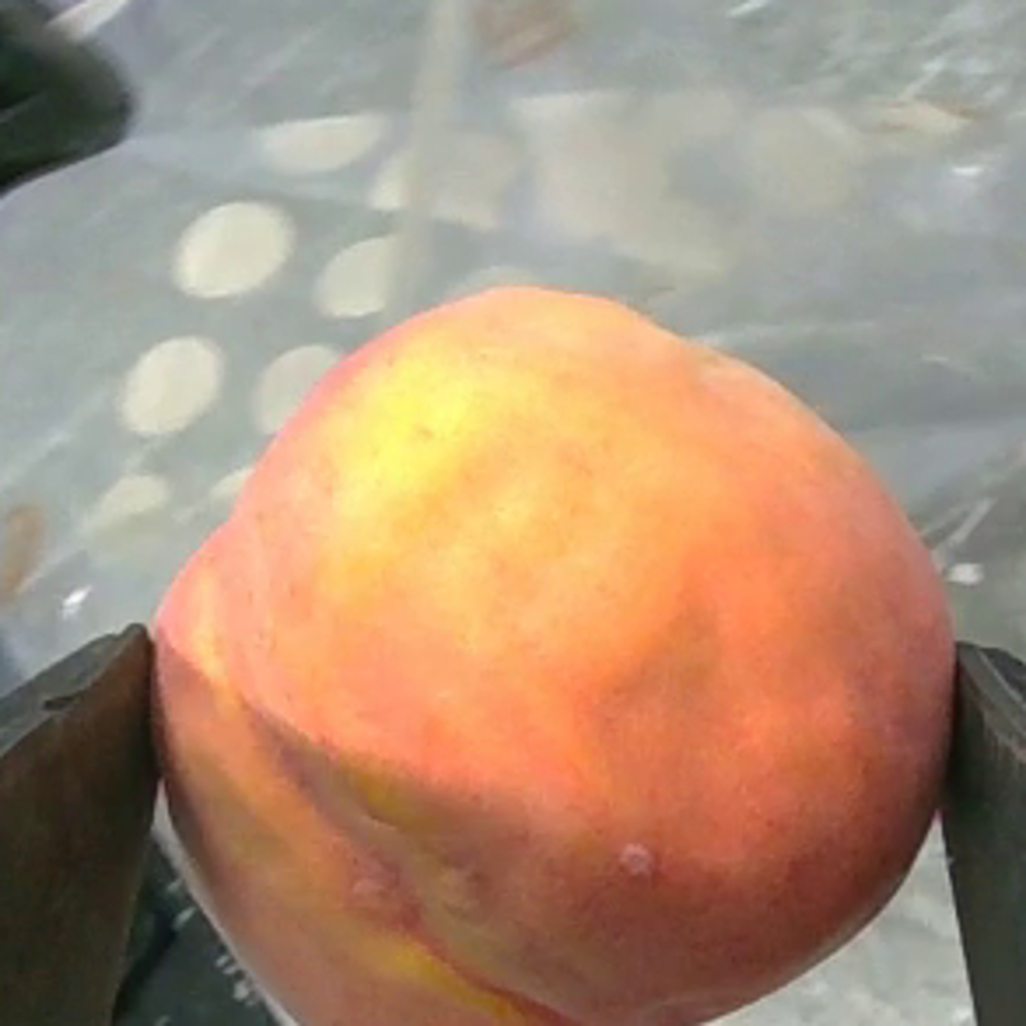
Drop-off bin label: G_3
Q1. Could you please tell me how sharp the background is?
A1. Blurry and out of focus.

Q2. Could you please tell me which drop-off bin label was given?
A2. The drop-off bin label given is G_3.

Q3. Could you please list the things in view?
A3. A peach-like fruit is held between two dark gripper jaws in front of a blurry grey surface with pale round spots, with a dark object in the upper left corner.

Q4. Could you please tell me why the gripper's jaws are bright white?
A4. The gripper's jaws are not bright white; they are a dark grey-brown.

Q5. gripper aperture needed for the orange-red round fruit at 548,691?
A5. Just about 7cm.

